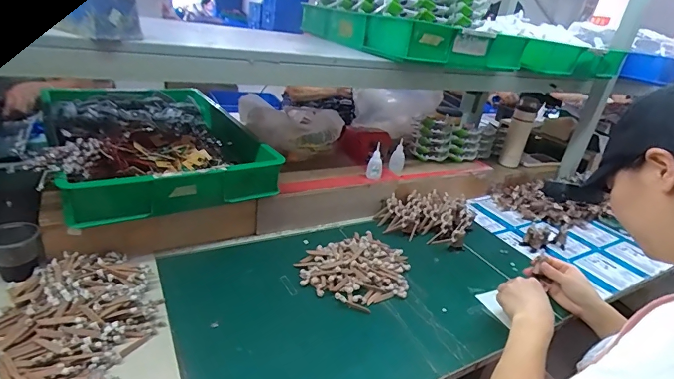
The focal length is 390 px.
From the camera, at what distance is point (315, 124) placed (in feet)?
3.10

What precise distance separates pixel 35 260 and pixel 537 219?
1100 mm

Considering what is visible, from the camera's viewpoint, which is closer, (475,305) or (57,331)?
(57,331)

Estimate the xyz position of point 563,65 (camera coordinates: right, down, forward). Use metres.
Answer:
(0.569, -0.312, 0.985)

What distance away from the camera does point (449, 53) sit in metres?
0.83

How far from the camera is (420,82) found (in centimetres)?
93.2

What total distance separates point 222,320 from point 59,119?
686 mm

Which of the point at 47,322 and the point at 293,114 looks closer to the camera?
the point at 47,322

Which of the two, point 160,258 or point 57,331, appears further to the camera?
point 160,258

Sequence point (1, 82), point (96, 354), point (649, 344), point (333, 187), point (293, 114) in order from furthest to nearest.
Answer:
1. point (1, 82)
2. point (293, 114)
3. point (333, 187)
4. point (96, 354)
5. point (649, 344)

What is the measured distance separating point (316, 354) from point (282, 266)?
20.0 cm

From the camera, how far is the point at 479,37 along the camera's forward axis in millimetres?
840

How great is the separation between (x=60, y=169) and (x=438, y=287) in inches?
26.29

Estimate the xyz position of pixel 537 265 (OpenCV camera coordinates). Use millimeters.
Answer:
(386, 146, 753)

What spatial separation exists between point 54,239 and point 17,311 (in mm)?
128

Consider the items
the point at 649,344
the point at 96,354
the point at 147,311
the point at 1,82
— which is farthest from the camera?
the point at 1,82

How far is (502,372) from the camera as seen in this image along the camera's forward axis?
0.51 m

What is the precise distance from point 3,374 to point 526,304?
0.71 m

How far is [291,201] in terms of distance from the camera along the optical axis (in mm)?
819

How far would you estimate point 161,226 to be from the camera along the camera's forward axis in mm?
685

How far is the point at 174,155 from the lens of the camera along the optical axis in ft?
2.39

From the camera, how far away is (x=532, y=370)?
1.642 ft

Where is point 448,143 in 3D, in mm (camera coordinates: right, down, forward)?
(309, -127, 1084)
